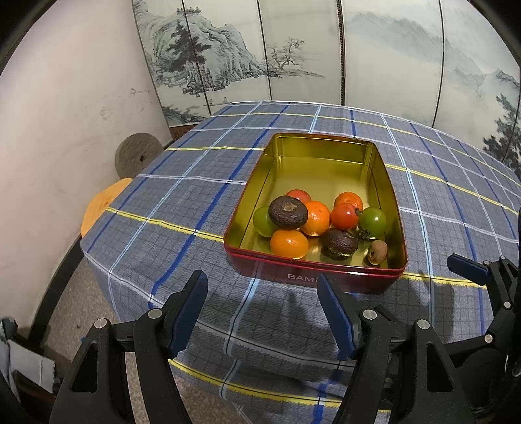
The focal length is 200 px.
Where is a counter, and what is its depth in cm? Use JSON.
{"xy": [182, 199], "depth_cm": 31.3}
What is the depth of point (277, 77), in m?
0.95
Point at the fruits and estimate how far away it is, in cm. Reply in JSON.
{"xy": [314, 218], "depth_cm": 21.2}
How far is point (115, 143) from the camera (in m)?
1.15
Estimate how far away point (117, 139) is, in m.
1.16
